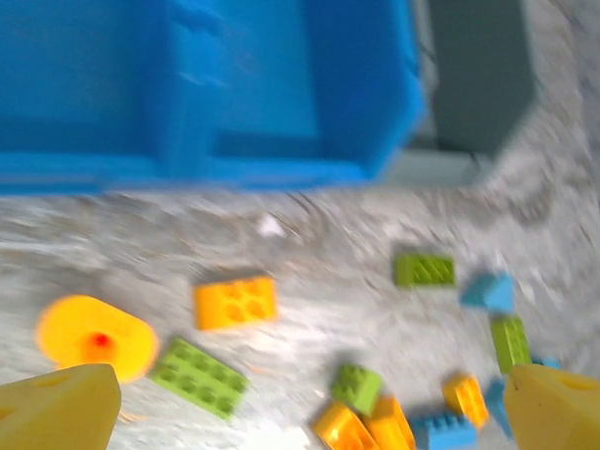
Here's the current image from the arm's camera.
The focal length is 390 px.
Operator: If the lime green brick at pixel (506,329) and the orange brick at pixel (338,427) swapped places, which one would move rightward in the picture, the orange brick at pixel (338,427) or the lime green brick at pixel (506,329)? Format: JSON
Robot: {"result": "the orange brick"}
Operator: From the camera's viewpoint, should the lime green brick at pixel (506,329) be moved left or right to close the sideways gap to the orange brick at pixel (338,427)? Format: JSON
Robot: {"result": "left"}
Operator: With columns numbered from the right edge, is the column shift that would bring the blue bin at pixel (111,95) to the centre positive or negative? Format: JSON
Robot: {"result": "negative"}
